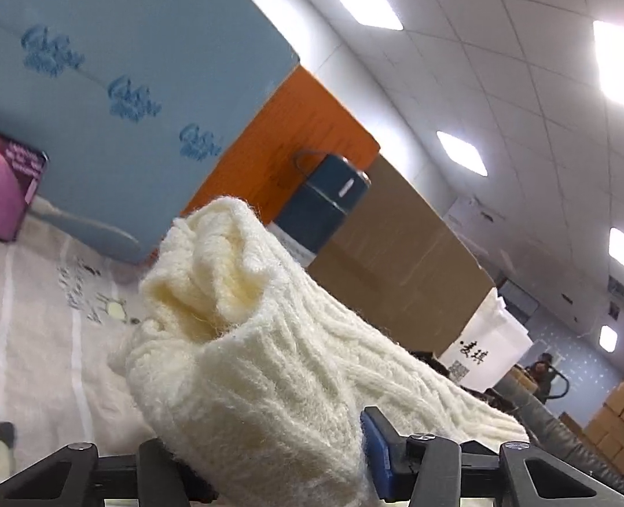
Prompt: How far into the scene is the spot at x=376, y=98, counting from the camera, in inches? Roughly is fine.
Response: I'd estimate 194 in.

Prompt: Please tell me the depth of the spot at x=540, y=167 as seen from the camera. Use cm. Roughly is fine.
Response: Close to 371 cm.

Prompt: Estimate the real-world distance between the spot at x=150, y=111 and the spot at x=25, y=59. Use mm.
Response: My estimate is 125 mm.

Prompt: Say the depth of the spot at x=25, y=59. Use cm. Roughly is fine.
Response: The depth is 24 cm.

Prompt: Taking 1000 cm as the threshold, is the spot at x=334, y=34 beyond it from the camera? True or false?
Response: False.

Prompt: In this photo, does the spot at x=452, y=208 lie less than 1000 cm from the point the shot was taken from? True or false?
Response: True.

